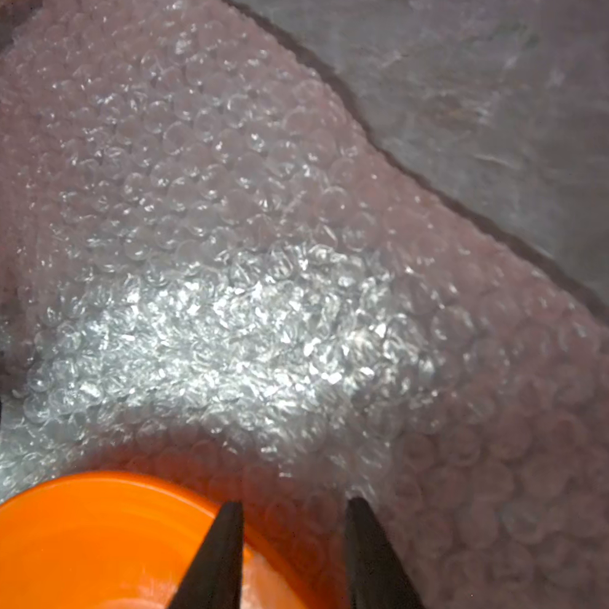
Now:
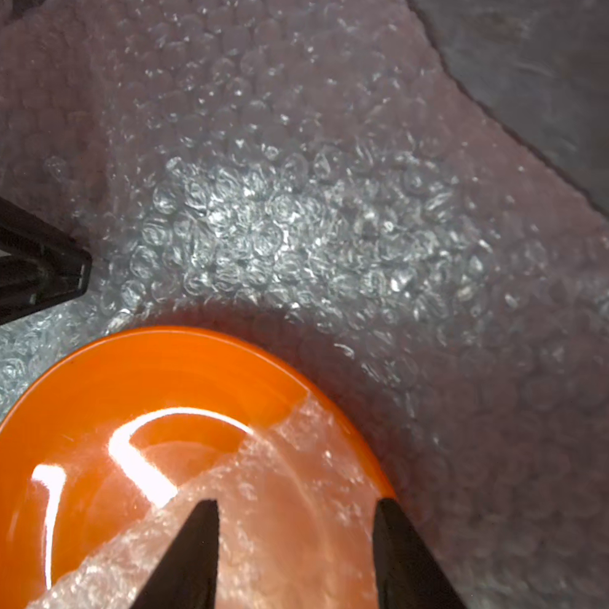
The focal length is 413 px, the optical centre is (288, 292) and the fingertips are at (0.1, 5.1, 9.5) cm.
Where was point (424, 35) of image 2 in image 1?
[344, 113]
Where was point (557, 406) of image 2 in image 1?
[548, 538]
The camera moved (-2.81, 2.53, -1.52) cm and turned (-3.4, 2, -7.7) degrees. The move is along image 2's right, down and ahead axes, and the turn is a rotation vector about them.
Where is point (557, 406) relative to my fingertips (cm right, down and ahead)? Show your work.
Match in image 1: (548, 538)
Lens distortion: small
Without the rotation = (548, 538) rotated by (3.4, -2, 7.7) degrees = (488, 531)
Parallax in y = 531 − 406 = 125 px
Pixels from centre = 531 − 292 = 239 px
Depth = (focal length × move down − pixels from centre × move ahead) ÷ parallax = (413 × 2.53 − 239 × (-1.52)) ÷ 125 = (1044.89 − (-363.28)) ÷ 125 = 1408.17 ÷ 125 = 11.3 cm
Right of the camera ≈ 7.4 cm
Down from the camera ≈ 2.9 cm
Offset = (right, down, depth) − fingertips = (7.4, 2.9, 11.3) − (0.1, 5.1, 9.5) = (7.3, -2.2, 1.8) cm
Would closing now pinch that exact spot? no
